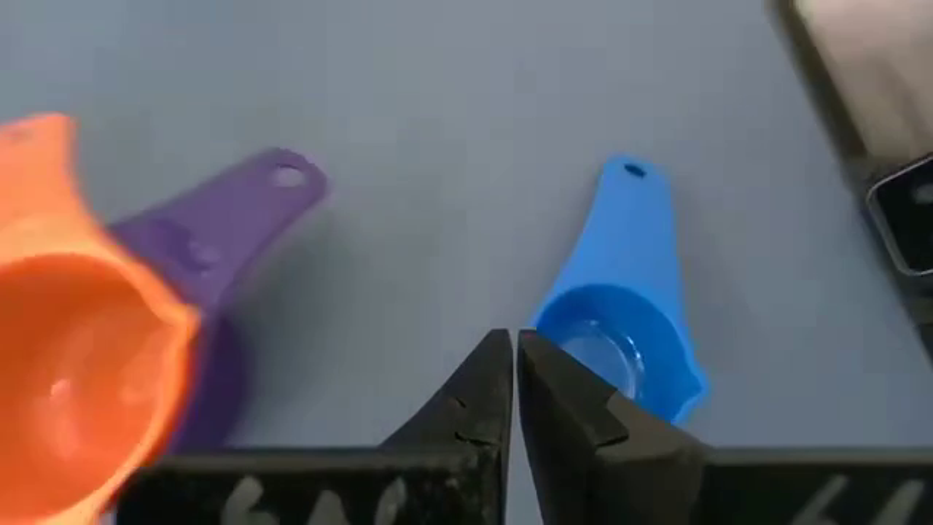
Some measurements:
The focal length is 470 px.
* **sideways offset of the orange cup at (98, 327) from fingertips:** 14.0 centimetres left
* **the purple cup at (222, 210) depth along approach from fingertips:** 8.3 centimetres
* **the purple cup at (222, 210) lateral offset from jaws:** 10.7 centimetres left
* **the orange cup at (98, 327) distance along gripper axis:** 4.9 centimetres
